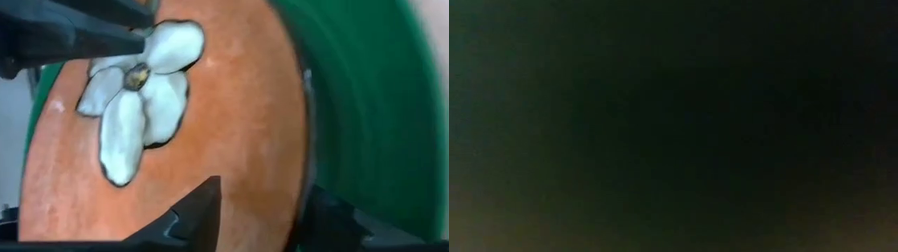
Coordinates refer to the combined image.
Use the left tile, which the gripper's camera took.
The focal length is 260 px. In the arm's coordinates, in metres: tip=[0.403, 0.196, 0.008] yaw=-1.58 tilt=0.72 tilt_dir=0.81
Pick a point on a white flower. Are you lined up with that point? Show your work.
White flower: pixel (141, 92)
Going straight down, the gripper lands at: (271, 186)
Gap right in the image ≈ -0.093 m
Gap up in the image ≈ 0.055 m
Image right, in the arm's axes = (cos(yaw), sin(yaw)) = (cos(-1.58), sin(-1.58)) = (-0.009, -1.000)
Image up, in the arm's axes = (-sin(yaw), cos(yaw)) = (1.000, -0.009)
Move = gap right · image right + gap up · image up = -0.093 · (-0.009, -1.000) + 0.055 · (1.000, -0.009) = (0.056, 0.093) m
Target = tip + move = (0.403, 0.196) + (0.056, 0.093) = (0.459, 0.289) m
Length of the move = √(0.056² + 0.093²) = 0.109 m
Lined up (within 0.02 m)? 0.109 ≥ 0.02, so no
